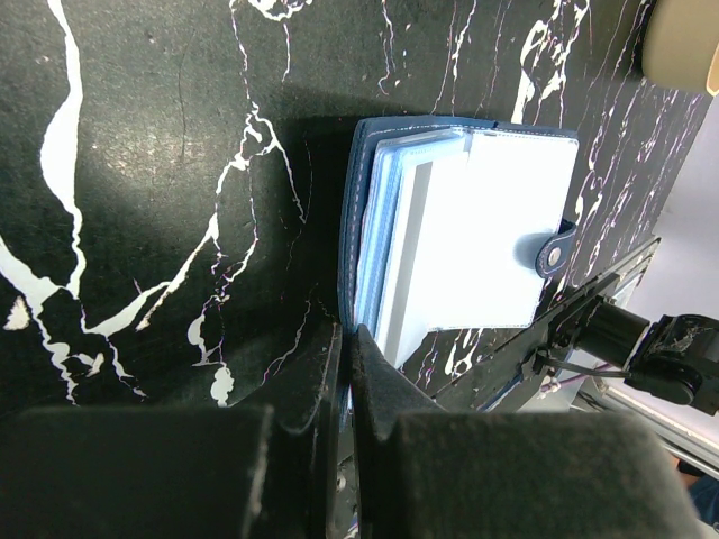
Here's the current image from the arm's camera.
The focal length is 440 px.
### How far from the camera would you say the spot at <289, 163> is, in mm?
129

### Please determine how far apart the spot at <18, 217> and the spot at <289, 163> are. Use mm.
67

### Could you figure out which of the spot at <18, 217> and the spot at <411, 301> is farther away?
spot at <411, 301>

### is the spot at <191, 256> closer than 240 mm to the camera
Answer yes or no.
yes

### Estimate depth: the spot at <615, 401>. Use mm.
763

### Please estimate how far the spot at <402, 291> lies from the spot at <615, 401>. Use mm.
777

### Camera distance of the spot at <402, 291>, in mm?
162

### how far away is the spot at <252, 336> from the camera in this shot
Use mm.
147

